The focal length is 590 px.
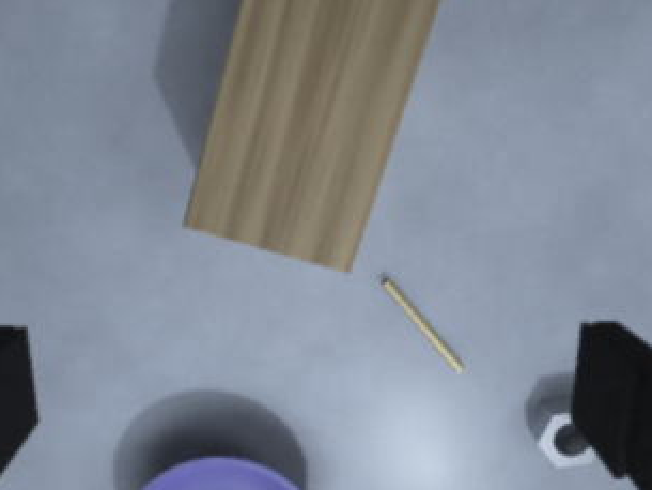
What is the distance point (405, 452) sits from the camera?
282mm

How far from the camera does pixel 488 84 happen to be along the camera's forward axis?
234 millimetres

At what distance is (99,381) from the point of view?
0.876 feet

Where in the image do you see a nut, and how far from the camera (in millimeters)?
(563, 446), 275 millimeters

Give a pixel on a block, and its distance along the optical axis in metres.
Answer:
[308,103], 0.185 metres

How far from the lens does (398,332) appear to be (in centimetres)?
26.4

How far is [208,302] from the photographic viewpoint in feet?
0.844

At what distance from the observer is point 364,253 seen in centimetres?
25.3
